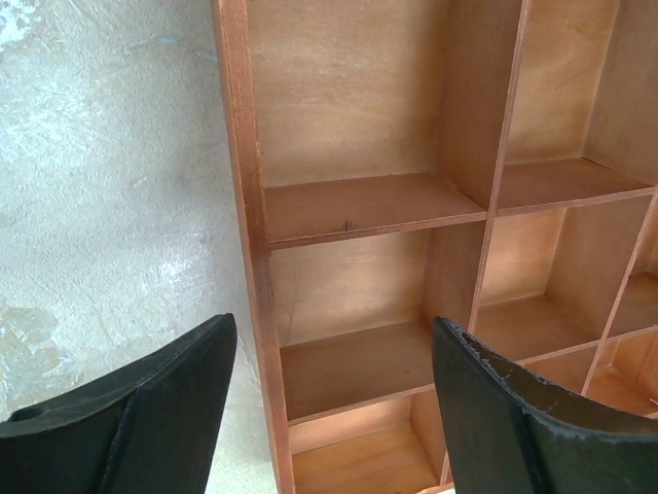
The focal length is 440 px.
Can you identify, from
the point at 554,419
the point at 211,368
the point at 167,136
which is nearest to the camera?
the point at 554,419

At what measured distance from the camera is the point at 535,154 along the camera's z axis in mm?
211

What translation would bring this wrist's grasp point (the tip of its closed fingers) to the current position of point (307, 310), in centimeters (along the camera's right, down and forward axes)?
(-1.1, 0.5, 6.7)

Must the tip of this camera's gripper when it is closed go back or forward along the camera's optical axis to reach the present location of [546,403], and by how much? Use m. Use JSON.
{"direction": "back", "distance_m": 0.074}

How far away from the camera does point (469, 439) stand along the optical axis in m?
0.10

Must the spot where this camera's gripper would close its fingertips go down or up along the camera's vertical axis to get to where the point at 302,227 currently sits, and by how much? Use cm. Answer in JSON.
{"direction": "up", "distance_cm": 3.2}

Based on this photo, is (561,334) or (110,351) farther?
(561,334)

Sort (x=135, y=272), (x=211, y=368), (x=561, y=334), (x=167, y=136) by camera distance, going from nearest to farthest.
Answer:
(x=211, y=368) → (x=167, y=136) → (x=135, y=272) → (x=561, y=334)

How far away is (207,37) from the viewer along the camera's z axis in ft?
0.50

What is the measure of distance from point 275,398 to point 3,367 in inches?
4.61

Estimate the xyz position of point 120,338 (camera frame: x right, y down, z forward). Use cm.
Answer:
(-9.1, 4.0, 19.9)

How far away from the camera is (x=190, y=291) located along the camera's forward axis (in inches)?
7.75

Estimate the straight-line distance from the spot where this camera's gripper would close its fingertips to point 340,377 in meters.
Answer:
0.07

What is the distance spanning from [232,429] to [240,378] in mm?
38

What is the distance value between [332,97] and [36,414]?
138 millimetres

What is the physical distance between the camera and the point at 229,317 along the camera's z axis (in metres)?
0.14

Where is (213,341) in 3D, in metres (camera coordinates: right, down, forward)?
(-0.032, 0.026, 0.124)

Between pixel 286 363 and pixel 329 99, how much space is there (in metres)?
0.12

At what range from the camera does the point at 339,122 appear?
0.580 ft

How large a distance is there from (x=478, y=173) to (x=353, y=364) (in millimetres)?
107

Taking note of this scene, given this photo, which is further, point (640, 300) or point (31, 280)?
point (640, 300)

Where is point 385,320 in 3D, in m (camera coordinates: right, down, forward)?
(0.030, 0.039, 0.232)

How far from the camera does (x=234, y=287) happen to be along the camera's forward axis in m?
0.20

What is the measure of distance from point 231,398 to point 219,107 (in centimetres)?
14.8

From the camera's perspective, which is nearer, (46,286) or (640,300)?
(46,286)

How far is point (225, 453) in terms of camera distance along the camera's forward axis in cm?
25.5

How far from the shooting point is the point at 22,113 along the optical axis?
14.9 centimetres
